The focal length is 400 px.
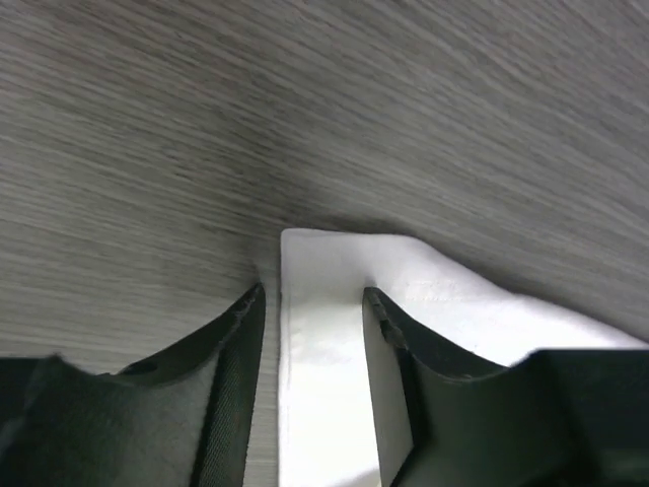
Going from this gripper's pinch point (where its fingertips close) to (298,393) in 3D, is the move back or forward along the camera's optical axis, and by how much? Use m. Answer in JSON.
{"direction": "forward", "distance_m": 0.029}

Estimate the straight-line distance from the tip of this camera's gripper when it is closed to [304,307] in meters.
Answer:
0.01

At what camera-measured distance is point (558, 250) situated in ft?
0.61

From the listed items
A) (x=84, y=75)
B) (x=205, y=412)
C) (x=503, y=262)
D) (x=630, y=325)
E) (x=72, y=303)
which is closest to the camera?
(x=205, y=412)

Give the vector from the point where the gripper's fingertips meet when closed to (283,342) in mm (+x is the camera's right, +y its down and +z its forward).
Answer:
(-14, 22, 14)

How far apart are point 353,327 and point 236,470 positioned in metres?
0.09

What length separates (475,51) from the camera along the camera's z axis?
0.13 meters

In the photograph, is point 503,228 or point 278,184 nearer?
point 278,184

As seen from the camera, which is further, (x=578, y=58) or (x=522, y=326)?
(x=522, y=326)

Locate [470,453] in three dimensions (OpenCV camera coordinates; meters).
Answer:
(0.019, 0.027, 0.051)

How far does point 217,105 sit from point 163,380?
0.09 m

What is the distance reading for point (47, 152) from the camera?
0.11 metres

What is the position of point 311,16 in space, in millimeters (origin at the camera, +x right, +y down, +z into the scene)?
(-4, -67, 116)

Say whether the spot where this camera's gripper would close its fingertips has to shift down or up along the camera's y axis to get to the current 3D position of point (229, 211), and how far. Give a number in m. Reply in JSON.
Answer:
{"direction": "up", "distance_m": 0.030}

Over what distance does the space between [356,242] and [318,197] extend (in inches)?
0.97

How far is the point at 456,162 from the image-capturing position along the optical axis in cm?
15.0

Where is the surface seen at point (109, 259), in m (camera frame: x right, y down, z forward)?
(-0.071, 0.004, 0.130)

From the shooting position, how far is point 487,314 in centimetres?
18.4

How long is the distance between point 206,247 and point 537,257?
0.15 m

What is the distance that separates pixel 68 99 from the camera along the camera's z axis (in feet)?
0.35

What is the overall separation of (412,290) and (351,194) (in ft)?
0.17

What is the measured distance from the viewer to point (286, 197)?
0.14 metres

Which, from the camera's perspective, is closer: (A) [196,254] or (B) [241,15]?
(B) [241,15]

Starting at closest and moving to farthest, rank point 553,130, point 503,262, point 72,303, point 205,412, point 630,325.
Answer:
1. point 205,412
2. point 72,303
3. point 553,130
4. point 503,262
5. point 630,325

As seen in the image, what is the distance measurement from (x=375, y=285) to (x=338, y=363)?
1.61 inches

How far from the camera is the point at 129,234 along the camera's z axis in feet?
0.42

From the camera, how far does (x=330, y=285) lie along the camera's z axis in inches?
6.23
